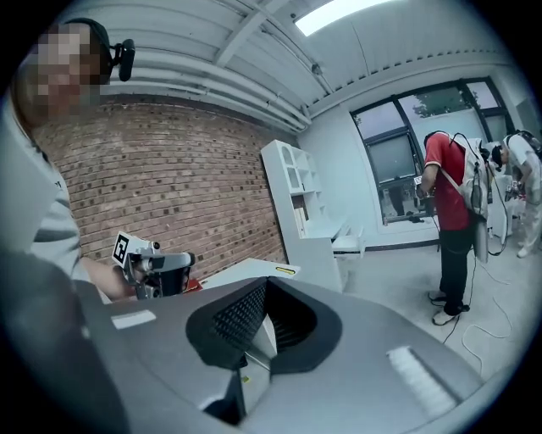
The surface at (295, 184) is at a depth of 1.53 m.
Of the surface at (287, 201) and the surface at (307, 147), the lower depth value goes to the surface at (287, 201).
The surface at (248, 252) is at a depth of 1.25 m.
Measured in 3D, the distance from the surface at (326, 119) to the surface at (287, 201) is 1.91 m.
Of the surface at (297, 253) and the surface at (326, 119), the camera is farther from the surface at (326, 119).
In camera coordinates, the surface at (268, 130) has a depth of 1.78 m.
Between the surface at (295, 184) and the surface at (268, 130), the distance is 1.02 m.
